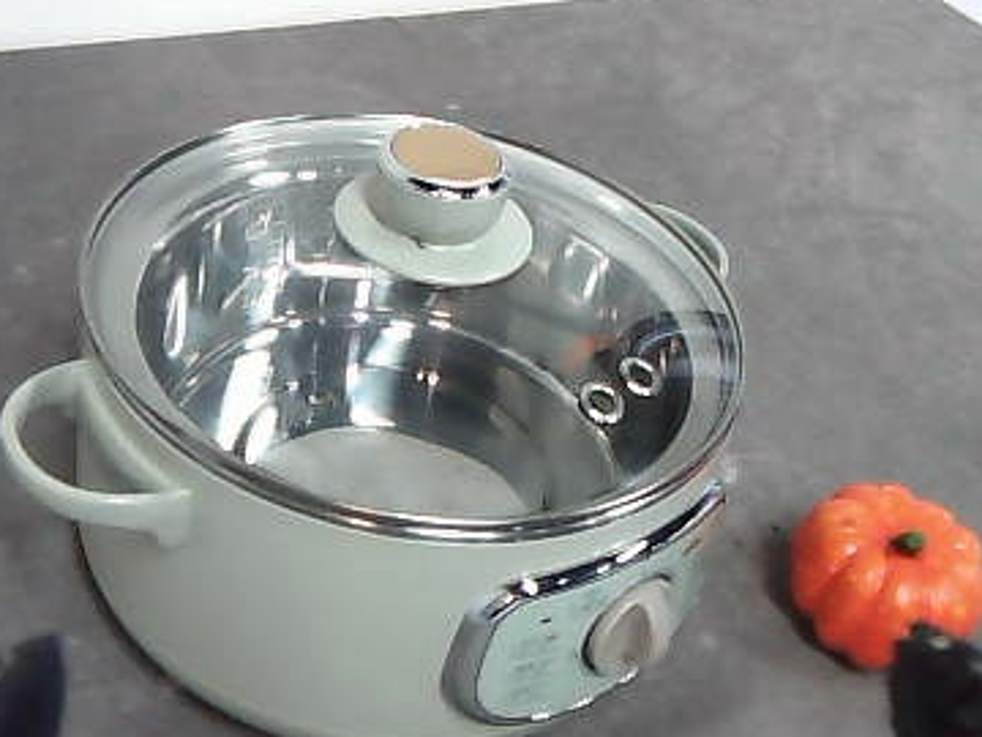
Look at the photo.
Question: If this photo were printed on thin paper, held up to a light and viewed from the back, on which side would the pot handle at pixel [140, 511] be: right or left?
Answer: right

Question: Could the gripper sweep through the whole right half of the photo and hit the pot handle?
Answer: no

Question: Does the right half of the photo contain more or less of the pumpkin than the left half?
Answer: more

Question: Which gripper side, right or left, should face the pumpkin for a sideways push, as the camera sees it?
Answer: right

